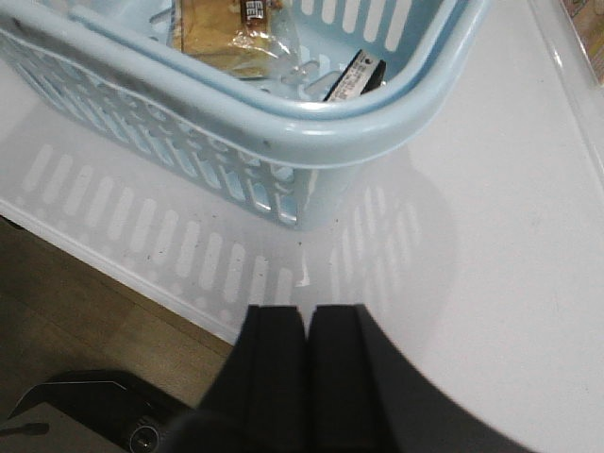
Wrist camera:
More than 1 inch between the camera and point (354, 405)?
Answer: yes
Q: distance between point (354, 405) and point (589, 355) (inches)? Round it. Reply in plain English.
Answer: roughly 12 inches
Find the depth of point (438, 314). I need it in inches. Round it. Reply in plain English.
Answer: It's 13 inches away.
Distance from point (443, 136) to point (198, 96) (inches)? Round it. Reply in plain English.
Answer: It's about 10 inches.
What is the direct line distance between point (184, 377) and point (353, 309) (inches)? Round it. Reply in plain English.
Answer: Close to 43 inches.
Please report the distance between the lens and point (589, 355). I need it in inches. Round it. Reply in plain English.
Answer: Its depth is about 12 inches.
